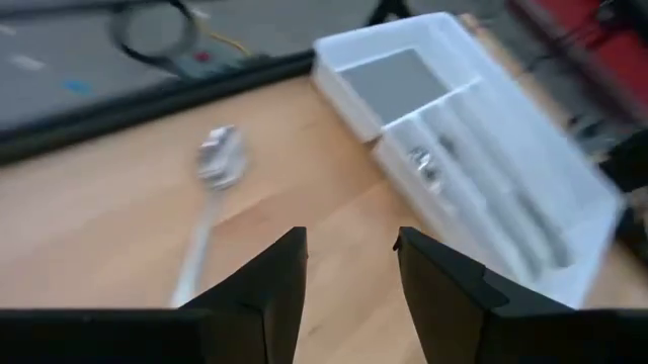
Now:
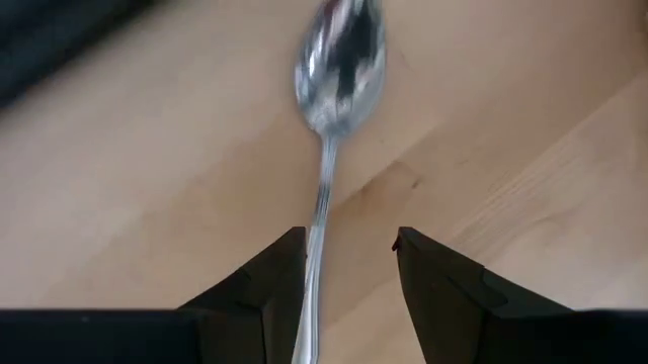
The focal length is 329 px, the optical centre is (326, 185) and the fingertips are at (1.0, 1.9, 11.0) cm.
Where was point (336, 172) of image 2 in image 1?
[217, 208]
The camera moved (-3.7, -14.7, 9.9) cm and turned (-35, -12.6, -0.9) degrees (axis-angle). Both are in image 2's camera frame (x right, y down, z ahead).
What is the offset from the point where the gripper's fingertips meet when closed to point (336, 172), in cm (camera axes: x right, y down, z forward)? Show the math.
In image 1: (217, 208)
Lens distortion: small
Corrected for the turn = (217, 208) rotated by (35, 12.6, 0.9) degrees = (286, -10)
Shift in y = -10 - 172 = -182 px
Pixels from centre = -10 - 185 = -195 px
Depth = (focal length * move down - pixels from centre * move ahead) / shift = (329 * (-14.7) - (-195) * 9.9) / (-182) = (-4836.3 - (-1930.5)) / (-182) = -2905.8 / (-182) = 16.0 cm
Right of the camera = (x - centre x) * depth / focal length = (336 - 326) * 16.0 / 329 = 0.5 cm
Down from the camera = (y - centre y) * depth / focal length = (172 - 185) * 16.0 / 329 = -0.6 cm
Offset = (right, down, depth) - fingertips = (0.5, -0.6, 16.0) - (1.0, 1.9, 11.0) = (-0.5, -2.5, 5.0) cm
Is that point where the fingertips would close? no
